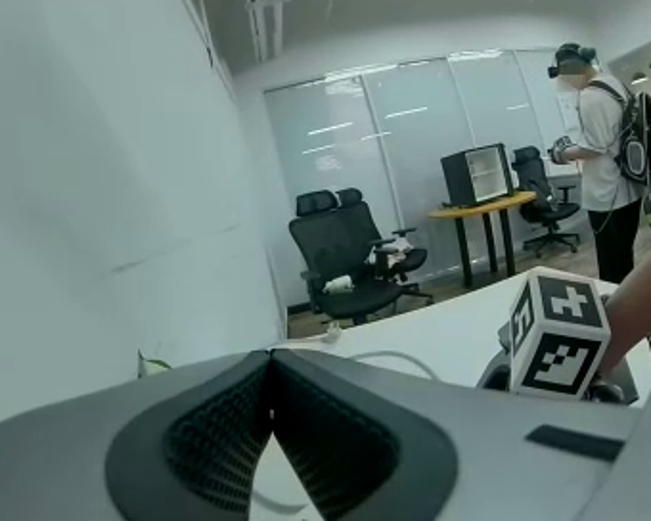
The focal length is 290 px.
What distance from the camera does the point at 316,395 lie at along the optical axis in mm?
87

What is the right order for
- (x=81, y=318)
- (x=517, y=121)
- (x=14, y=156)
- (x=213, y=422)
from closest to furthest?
1. (x=213, y=422)
2. (x=14, y=156)
3. (x=81, y=318)
4. (x=517, y=121)

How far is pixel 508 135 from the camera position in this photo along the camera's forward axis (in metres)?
3.07

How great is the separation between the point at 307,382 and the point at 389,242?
98.22 inches

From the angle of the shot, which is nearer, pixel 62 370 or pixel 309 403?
pixel 309 403

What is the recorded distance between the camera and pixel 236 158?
5.520 feet

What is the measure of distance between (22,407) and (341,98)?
3.19 metres

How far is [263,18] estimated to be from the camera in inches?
71.54

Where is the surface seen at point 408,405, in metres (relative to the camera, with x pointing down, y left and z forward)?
(0.039, -0.023, 0.077)

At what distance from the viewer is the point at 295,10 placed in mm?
2292

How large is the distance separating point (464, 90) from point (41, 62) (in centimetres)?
372.6

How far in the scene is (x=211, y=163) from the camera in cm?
97.6

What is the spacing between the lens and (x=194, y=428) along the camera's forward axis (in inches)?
2.63

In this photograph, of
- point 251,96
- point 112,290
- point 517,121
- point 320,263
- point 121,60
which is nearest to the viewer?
point 112,290

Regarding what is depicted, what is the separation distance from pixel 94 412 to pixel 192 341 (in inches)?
20.22

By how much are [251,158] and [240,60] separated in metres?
1.07

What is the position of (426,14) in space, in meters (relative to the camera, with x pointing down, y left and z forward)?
(-2.728, -1.309, 2.622)

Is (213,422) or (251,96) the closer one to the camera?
(213,422)

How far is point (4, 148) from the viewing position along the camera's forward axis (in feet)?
0.47

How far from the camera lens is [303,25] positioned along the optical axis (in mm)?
2454

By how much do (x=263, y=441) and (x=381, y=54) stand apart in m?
3.48

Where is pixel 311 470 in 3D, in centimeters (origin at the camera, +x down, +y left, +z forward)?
(7.5, 0.2, 9.5)
